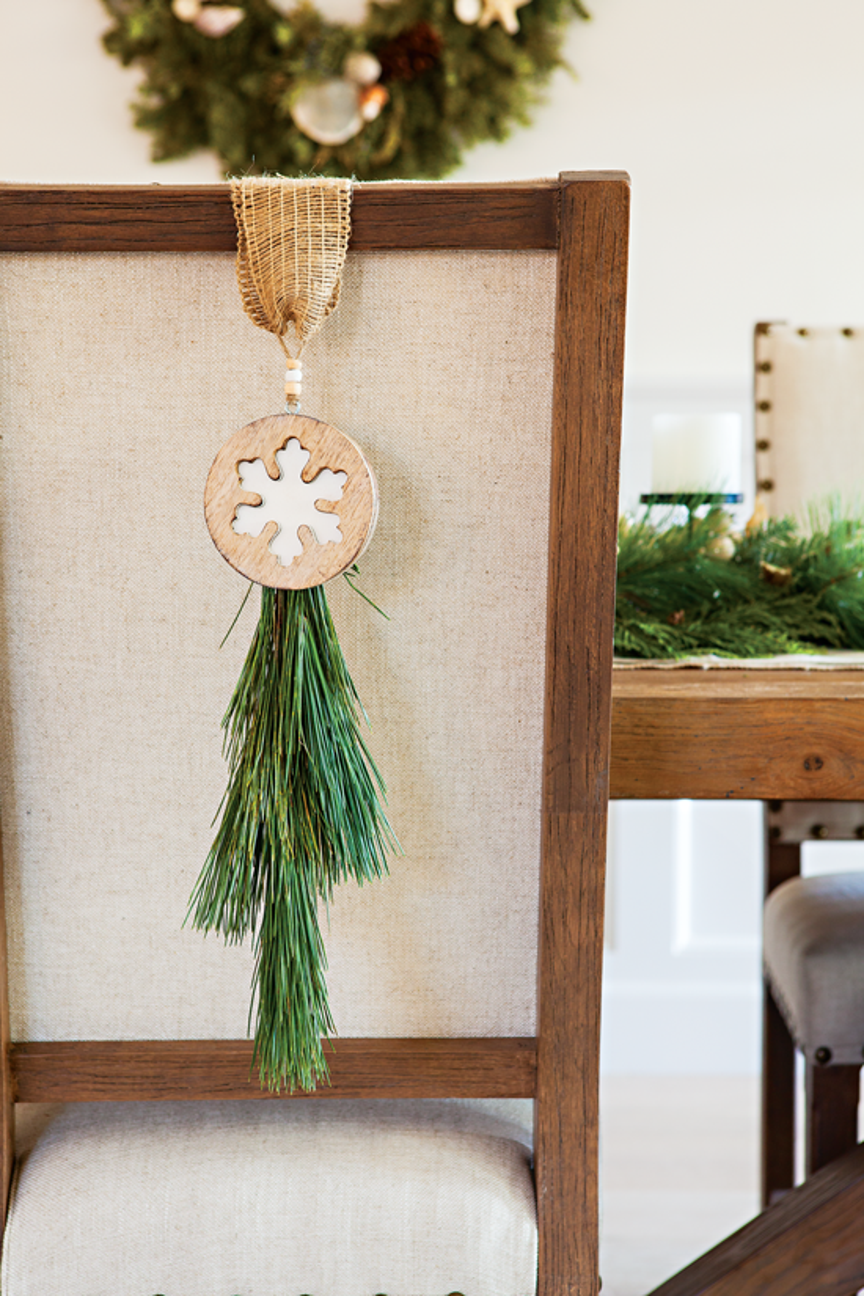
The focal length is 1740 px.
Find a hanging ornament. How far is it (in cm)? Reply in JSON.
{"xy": [297, 651], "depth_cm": 119.7}
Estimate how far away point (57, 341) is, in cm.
120.1
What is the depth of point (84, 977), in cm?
129.3
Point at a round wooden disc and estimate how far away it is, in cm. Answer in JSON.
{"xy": [310, 508], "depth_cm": 117.1}
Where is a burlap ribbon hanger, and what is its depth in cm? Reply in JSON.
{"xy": [291, 252], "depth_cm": 115.2}
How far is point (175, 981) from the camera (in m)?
1.295
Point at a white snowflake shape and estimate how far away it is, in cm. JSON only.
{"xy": [289, 501], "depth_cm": 117.3}
